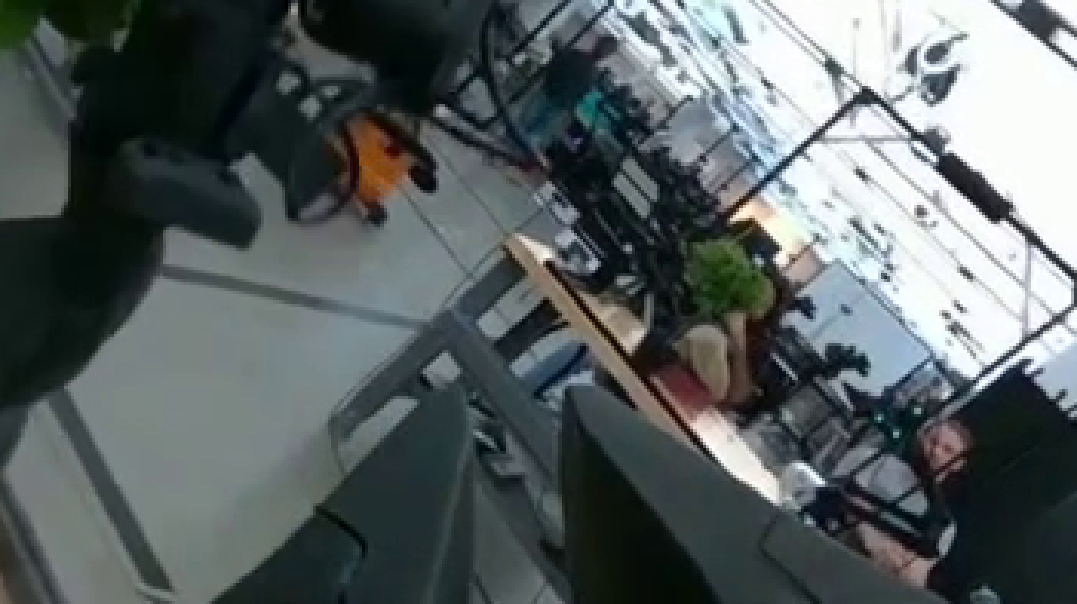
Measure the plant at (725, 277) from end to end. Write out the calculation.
Real size ≈ 20.1 cm
Edges: (688, 280), (764, 274)
Apparent size = √((764 − 688)² + (280 − 274)²) = 76 px
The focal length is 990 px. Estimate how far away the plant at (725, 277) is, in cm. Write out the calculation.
Distance = focal length × real size / apparent size = 990 × 20.1 / 76 = 261.8 cm
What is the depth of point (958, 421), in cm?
308.5
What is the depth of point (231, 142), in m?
0.43
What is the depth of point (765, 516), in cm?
7.2
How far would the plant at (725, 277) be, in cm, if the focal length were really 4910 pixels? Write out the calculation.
Distance = focal length × real size / apparent size = 4910 × 20.1 / 76 = 1298.6 cm
